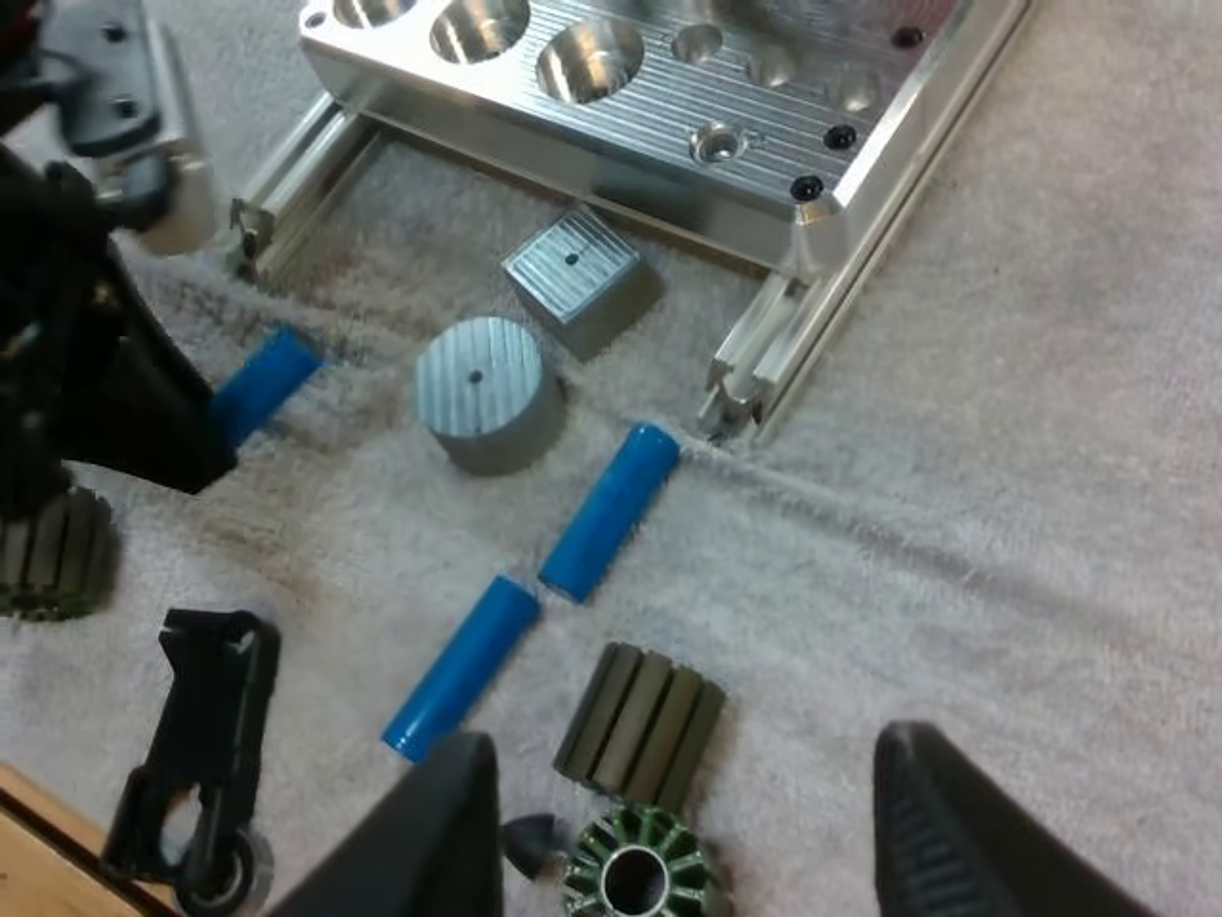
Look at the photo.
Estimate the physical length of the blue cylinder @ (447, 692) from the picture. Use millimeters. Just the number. 63
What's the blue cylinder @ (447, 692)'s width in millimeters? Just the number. 17
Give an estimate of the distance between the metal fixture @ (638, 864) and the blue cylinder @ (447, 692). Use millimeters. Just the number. 91
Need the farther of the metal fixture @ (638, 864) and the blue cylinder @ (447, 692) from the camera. blue cylinder
